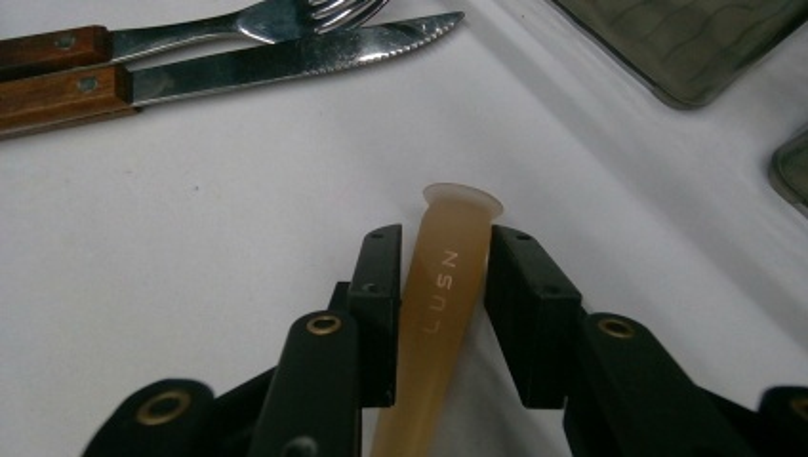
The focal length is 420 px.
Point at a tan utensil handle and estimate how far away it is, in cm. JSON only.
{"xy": [37, 54], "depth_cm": 12.4}
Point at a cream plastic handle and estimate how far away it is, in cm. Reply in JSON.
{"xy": [444, 280], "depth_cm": 8.2}
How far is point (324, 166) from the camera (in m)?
0.122
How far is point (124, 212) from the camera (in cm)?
11.8
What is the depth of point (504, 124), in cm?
12.6
